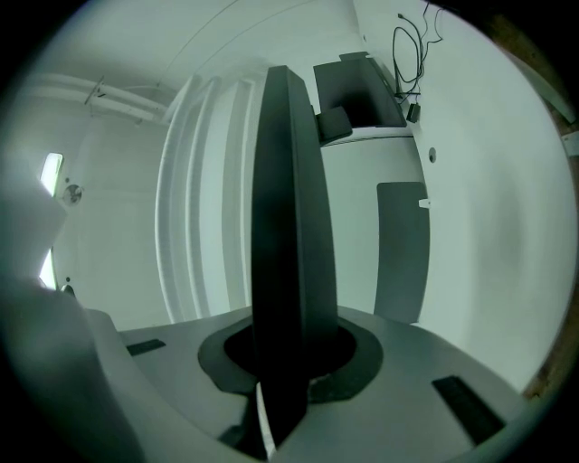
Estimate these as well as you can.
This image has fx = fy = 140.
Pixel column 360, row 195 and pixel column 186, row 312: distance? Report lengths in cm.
142.8
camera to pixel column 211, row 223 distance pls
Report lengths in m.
0.904
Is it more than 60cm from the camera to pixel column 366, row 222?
yes
